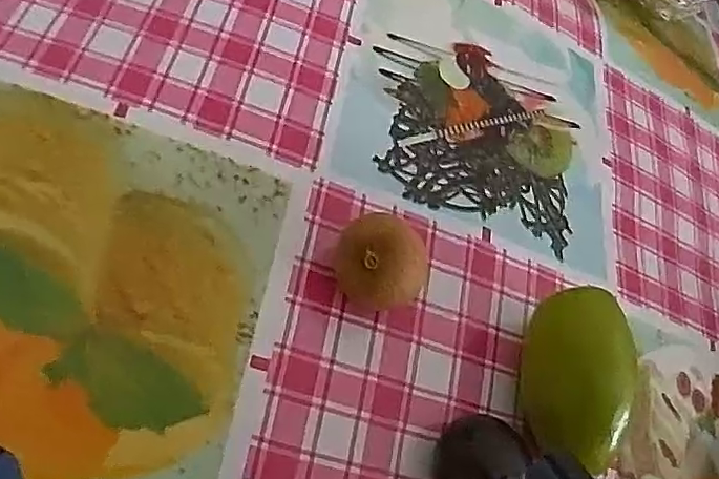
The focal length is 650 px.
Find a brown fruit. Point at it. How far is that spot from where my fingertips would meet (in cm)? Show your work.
Where the fingertips would meet: pixel (267, 434), depth ≈ 13.1 cm
Brown fruit: pixel (377, 253), depth ≈ 16.3 cm
Ahead = object depth - fingertip depth = 16.3 - 13.1 = 3.2 cm
Right of the fingertips ≈ 2.8 cm
Down from the fingertips ≈ -3.8 cm
Total distance = √(ahead² + right² + down²) = √(3.2² + 2.8² + (-3.8)²) = 5.7 cm
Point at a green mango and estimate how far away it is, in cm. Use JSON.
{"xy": [575, 353], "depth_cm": 16.1}
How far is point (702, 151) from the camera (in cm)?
26.6
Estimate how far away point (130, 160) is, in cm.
17.5
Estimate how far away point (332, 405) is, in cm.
16.6
